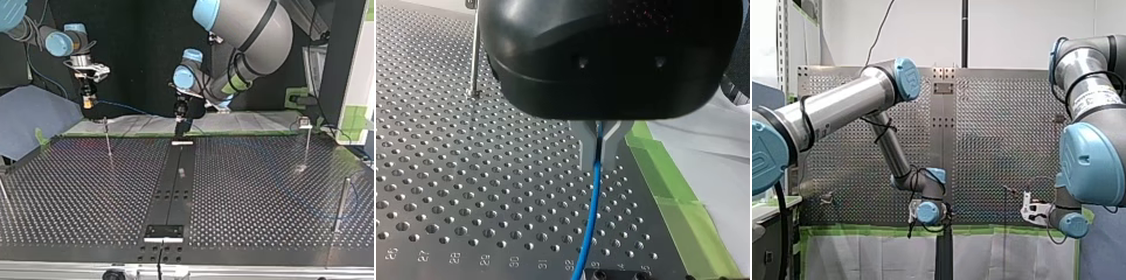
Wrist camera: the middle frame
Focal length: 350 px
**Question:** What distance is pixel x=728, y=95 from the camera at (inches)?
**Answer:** It's 31.3in away.

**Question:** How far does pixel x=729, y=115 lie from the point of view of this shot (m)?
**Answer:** That's 0.656m.

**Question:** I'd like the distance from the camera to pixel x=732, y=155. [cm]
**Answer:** Approximately 47.8cm.

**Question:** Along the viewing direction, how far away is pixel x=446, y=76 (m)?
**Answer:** I'd say 0.491m.

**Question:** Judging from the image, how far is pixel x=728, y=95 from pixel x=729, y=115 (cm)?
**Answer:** approx 16.1cm

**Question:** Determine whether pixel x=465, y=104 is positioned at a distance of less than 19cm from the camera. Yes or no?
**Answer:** no

